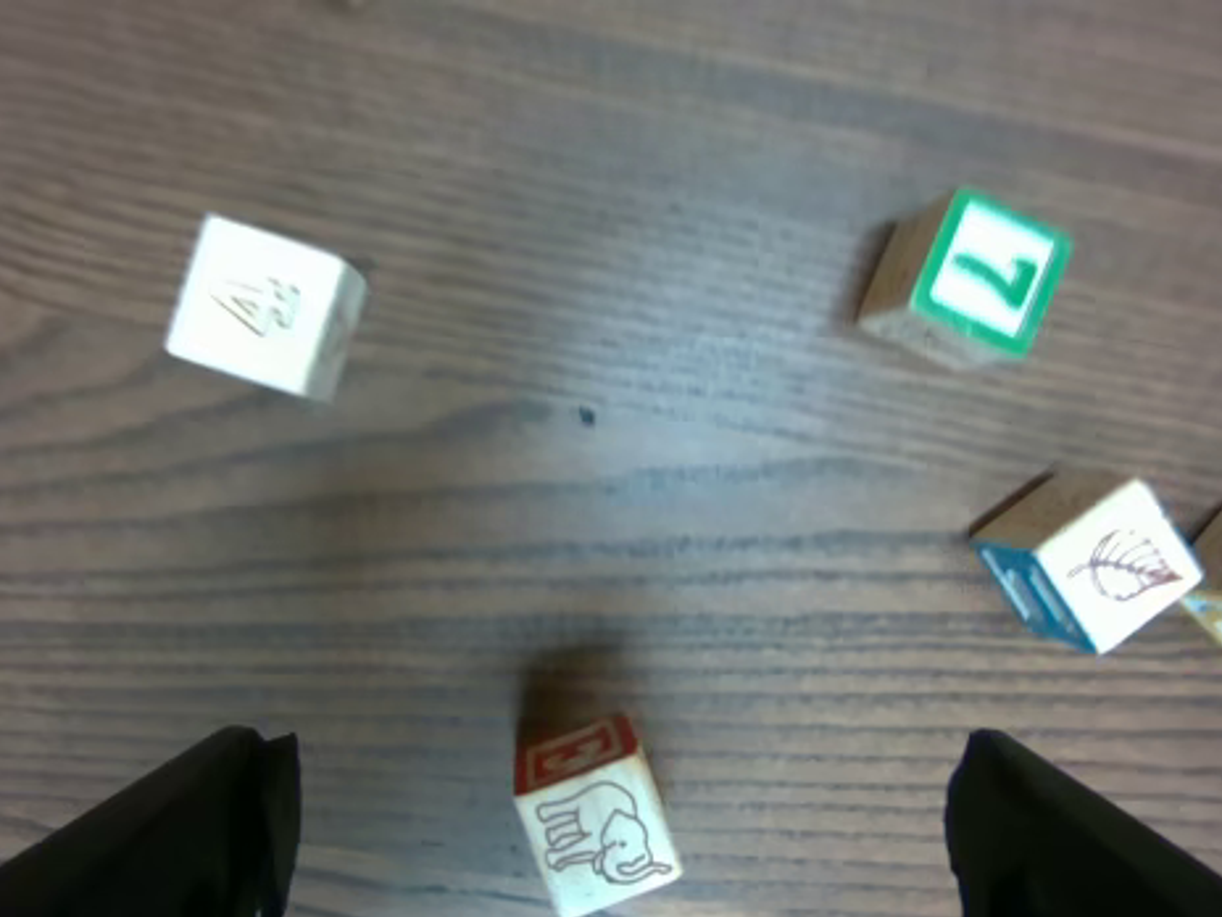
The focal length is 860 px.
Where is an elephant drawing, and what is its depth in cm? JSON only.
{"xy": [617, 855], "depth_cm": 18.6}
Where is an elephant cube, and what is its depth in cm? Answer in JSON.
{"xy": [585, 799], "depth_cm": 18.5}
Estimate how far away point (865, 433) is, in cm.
21.8
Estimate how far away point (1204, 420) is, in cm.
22.6
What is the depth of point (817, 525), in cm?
21.8
